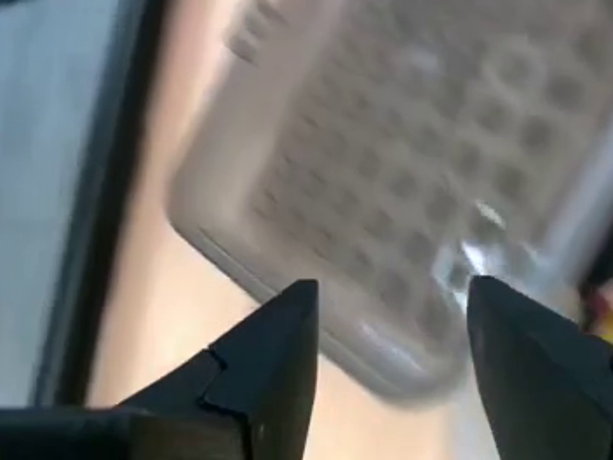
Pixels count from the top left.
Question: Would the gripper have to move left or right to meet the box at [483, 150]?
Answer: right

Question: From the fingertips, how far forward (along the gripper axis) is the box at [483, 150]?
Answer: 88 millimetres

